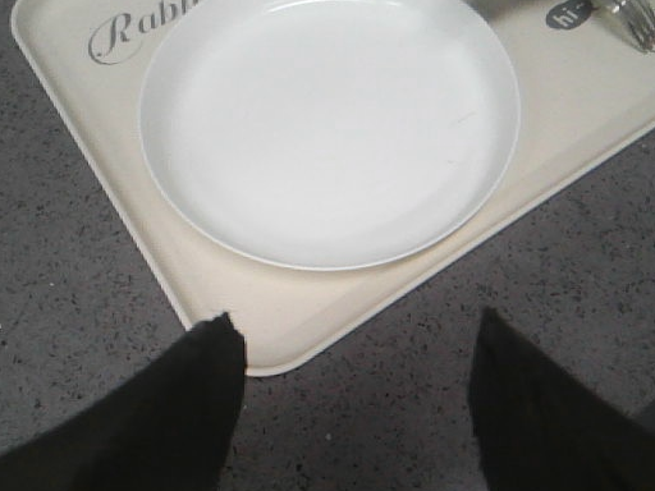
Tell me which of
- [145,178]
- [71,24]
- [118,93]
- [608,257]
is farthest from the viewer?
[71,24]

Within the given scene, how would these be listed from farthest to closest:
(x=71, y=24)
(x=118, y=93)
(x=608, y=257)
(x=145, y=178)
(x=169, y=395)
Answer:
(x=71, y=24), (x=118, y=93), (x=145, y=178), (x=608, y=257), (x=169, y=395)

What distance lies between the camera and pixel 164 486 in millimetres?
89

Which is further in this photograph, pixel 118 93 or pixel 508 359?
pixel 118 93

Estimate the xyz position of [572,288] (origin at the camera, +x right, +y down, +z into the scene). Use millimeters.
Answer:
(108, 19, 275)

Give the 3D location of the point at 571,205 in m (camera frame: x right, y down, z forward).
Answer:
(0.115, -0.019, 0.292)

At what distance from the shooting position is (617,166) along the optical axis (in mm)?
299

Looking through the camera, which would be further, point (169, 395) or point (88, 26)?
point (88, 26)

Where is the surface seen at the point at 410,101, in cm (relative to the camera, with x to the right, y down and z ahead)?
(4.3, -7.5, 32.1)

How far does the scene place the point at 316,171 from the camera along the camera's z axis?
1.005 feet

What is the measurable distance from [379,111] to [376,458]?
16.7cm

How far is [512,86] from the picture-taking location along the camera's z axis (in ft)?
1.02

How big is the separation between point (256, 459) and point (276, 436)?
0.01 m

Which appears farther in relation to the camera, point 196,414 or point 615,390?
point 615,390

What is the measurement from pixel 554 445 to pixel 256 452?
18.9 centimetres

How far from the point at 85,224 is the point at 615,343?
9.65 inches

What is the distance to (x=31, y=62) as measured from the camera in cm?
33.3

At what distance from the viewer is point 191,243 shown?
294mm

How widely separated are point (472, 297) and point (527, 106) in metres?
0.11

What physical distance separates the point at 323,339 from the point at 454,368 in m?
0.06

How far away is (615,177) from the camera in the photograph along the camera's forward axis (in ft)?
0.97

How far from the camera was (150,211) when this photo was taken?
0.991 feet

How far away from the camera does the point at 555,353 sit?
26.4 cm
